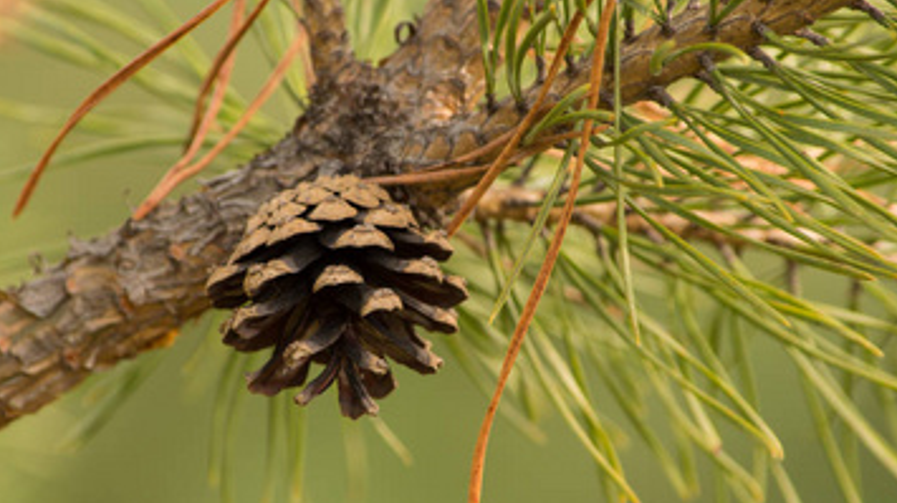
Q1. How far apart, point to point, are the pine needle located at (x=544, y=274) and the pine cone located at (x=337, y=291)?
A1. About 31 mm.

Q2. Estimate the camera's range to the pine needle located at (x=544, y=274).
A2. About 259 mm.

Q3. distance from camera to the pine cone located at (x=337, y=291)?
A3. About 258 mm.

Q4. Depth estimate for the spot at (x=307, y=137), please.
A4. About 297 mm.

